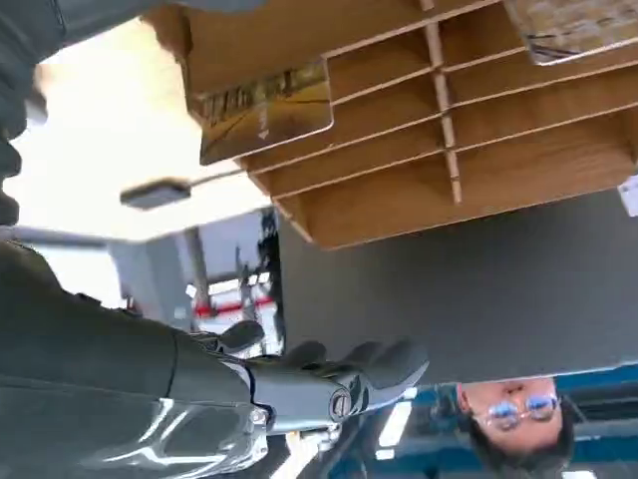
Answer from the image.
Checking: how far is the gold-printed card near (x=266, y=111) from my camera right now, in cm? Close to 16.7 cm.
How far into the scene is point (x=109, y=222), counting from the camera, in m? The camera is 0.627 m from point (x=109, y=222).
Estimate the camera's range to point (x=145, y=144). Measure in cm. 40.5 cm, roughly.
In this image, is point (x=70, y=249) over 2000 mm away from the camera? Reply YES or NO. YES.
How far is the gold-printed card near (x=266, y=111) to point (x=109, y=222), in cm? About 54.3 cm.
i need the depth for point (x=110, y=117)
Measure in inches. Roughly 13.4 in from the viewpoint.
